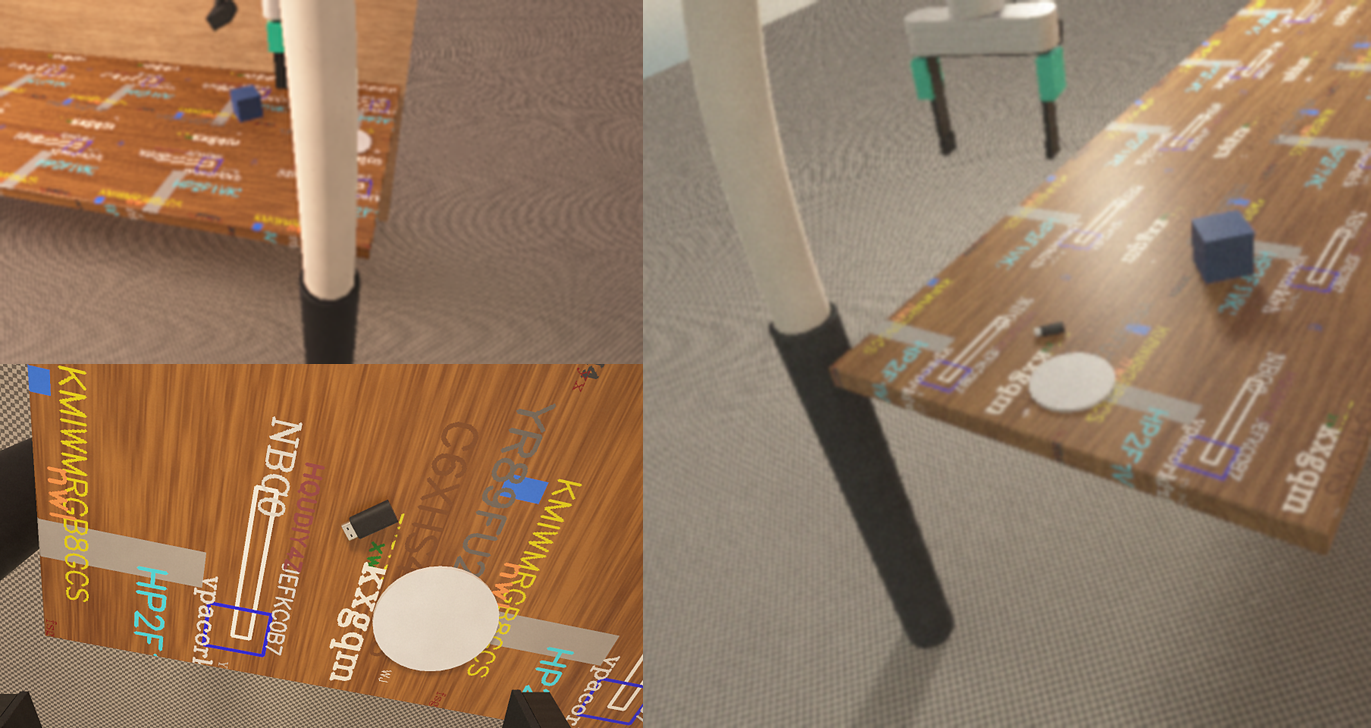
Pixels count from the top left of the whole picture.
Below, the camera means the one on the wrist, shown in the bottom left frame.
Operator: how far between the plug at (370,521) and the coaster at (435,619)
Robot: Straight line: 9.5 centimetres.
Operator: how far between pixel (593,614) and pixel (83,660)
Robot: Straight line: 125.6 centimetres.
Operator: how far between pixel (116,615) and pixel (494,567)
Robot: Straight line: 27.6 centimetres.
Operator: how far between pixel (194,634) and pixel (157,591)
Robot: Straight line: 4.4 centimetres.
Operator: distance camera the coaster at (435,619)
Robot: I'd say 33.9 centimetres.
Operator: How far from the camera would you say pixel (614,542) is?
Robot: 31.2 centimetres.
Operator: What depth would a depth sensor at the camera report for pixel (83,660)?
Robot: Close to 124.6 centimetres.
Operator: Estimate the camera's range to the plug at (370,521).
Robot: I'd say 30.0 centimetres.
